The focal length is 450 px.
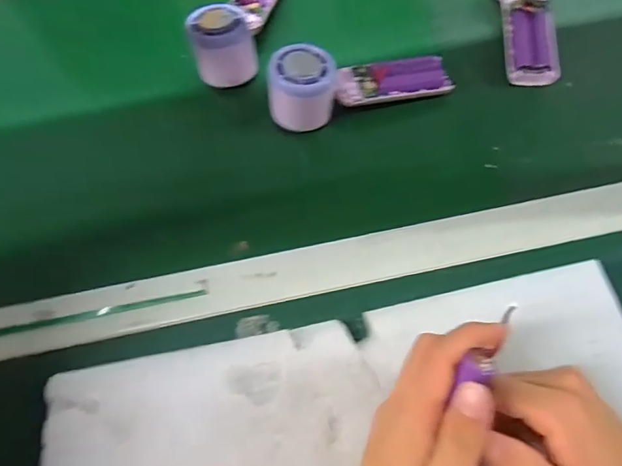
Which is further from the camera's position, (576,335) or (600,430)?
(576,335)

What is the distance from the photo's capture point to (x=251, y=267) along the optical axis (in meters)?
0.358

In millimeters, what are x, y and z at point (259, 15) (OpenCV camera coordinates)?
(-51, -219, 456)

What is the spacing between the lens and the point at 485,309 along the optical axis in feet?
1.062

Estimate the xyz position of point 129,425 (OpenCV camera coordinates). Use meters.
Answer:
(-0.121, 0.130, 0.311)

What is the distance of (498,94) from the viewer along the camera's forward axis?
17.64 inches

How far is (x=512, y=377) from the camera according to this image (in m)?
0.240

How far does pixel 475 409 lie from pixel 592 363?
5.53 inches

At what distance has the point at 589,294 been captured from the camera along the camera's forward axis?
30.7cm

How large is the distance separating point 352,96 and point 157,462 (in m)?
0.322

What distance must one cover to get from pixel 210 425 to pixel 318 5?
443mm

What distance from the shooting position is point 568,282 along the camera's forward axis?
1.033ft

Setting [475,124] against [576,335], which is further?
[475,124]

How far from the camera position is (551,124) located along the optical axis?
42.9 cm

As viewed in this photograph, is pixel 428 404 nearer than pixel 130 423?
Yes

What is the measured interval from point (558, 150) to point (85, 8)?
665 mm

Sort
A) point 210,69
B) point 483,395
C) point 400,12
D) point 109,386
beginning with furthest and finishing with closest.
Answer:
point 400,12 > point 210,69 > point 109,386 > point 483,395

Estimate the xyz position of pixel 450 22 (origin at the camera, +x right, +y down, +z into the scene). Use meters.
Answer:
(0.147, -0.222, 0.460)

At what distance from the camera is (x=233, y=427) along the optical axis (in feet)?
1.002

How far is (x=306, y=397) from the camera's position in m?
0.308

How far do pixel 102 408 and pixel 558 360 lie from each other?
316mm

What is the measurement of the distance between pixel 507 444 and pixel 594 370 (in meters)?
0.121

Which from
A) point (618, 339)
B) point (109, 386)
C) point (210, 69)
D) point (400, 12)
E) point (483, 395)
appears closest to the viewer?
point (483, 395)
